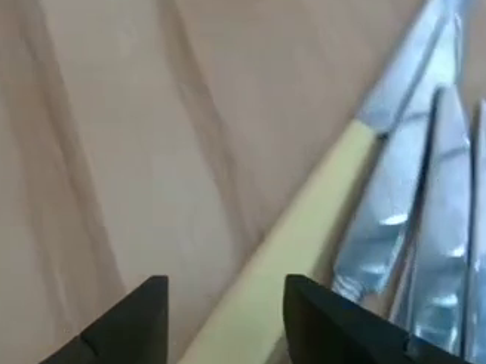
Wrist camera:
Shift needed to aim at the yellow handle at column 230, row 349, excluding any forward motion? Roughly is fine. Correction is 5 mm to the right and 32 mm down.
I need the approach-axis distance from the fingertips to the yellow handle. Roughly is fine. 22 mm.
